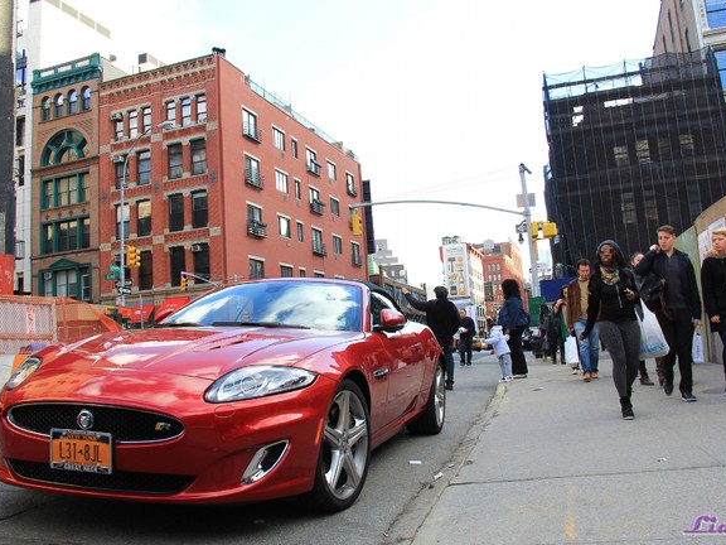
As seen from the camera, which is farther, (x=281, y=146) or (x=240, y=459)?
(x=281, y=146)

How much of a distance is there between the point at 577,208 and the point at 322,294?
34.3 meters

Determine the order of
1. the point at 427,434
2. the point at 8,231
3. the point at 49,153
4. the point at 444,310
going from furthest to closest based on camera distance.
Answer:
the point at 49,153
the point at 8,231
the point at 444,310
the point at 427,434

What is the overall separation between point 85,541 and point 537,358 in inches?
790

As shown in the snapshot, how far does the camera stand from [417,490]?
395 centimetres

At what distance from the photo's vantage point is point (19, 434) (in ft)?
10.0

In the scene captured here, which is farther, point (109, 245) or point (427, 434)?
point (109, 245)

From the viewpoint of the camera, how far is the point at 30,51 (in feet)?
153

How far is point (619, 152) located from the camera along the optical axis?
36.0 meters

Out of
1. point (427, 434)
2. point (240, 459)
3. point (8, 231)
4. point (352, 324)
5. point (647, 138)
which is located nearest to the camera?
point (240, 459)

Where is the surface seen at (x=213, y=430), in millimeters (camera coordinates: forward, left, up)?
(2838, 690, -731)

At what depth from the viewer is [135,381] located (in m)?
3.01

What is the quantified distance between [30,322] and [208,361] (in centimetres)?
1580

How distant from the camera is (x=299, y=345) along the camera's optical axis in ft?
11.6

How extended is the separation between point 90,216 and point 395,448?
130ft

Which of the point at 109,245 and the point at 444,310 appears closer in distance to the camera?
the point at 444,310

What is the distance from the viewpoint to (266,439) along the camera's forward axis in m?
2.96

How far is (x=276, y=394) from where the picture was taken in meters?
3.07

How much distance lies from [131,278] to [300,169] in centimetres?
1503

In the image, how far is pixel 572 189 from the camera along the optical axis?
36.5 metres

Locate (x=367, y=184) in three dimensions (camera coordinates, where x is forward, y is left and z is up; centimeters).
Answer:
(5929, -41, 842)

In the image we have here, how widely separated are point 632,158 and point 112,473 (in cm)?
3759

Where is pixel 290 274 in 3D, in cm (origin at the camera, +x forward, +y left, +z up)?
(4321, 510, -13)
